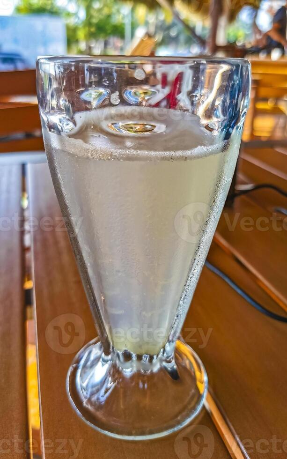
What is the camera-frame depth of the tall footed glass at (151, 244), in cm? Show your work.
Edges: (142, 56), (142, 439)
Physical size across the line of sight ≈ 16.4 cm
Size in pixels = 439 - 56 = 383 px
Focal length ≈ 370 px
Depth = focal length · physical size / size in pixels = 370 · 16.4 / 383 = 15.8 cm
